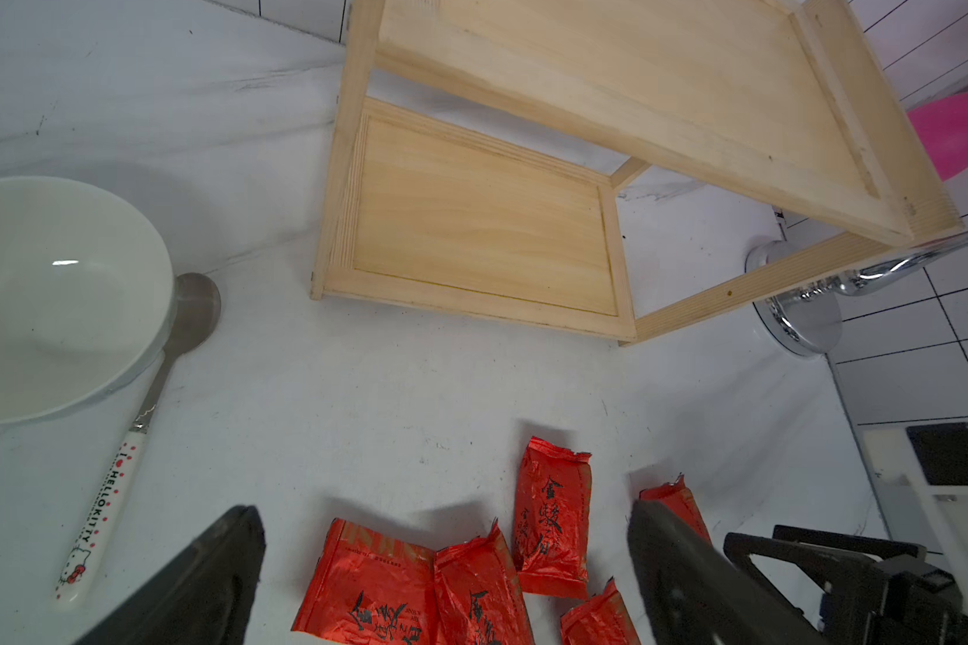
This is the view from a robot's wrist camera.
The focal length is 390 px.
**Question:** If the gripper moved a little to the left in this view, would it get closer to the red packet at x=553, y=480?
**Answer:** No.

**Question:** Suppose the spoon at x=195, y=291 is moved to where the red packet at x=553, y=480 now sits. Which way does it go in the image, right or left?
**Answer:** Right.

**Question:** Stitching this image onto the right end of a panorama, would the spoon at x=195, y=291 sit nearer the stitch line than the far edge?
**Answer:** Yes.

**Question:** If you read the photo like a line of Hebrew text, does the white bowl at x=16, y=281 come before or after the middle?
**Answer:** After.

